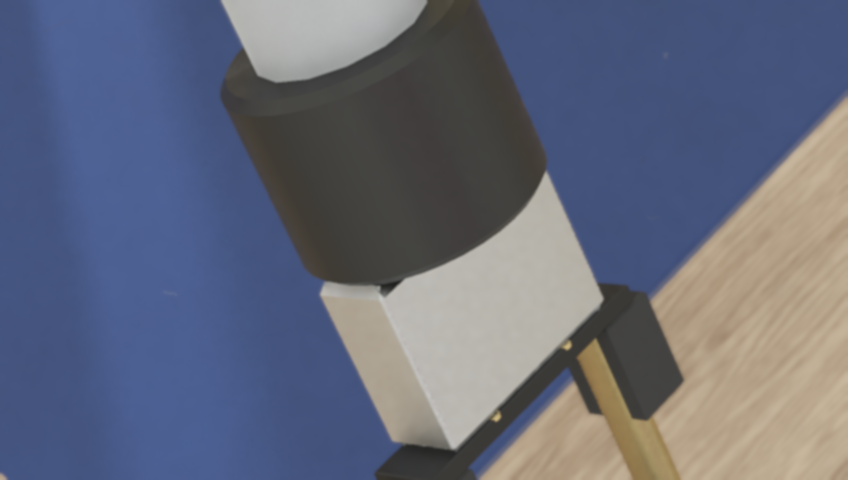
Am I right that the point at <103, 108> is closer to the camera than the point at <463, 373>, or not? -> No
Tell me how far into the scene the point at <574, 469> sits, measured from the camera. Use inches. Roughly is fine. Say it as you would aloud. -> Sixty-nine inches
Estimate, in the real 3D scene, the distance from the point at <463, 373> to the point at <574, 469>. Use inches. Roughly is fine. Say it as you would aloud. -> Thirty-seven inches
Is the point at <223, 14> in excess of 30 inches from the lens? -> Yes
Measure how much further back the point at <481, 469> is relative to the point at <353, 71>. Use inches. Roughly is fine. Say it as you would aloud. -> Twelve inches
